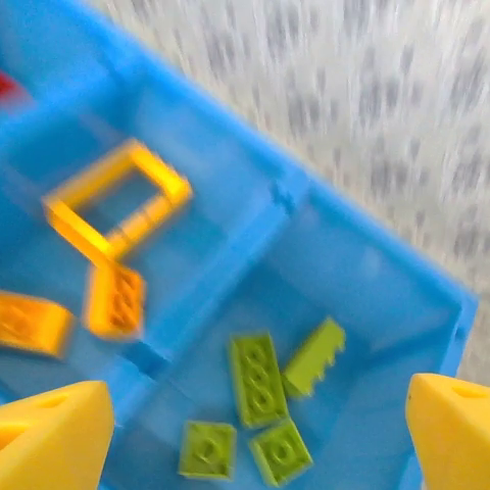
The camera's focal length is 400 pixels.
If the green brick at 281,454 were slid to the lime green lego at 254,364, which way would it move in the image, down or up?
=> up
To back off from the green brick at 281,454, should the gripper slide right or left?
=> left
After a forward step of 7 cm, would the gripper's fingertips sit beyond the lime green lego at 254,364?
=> no
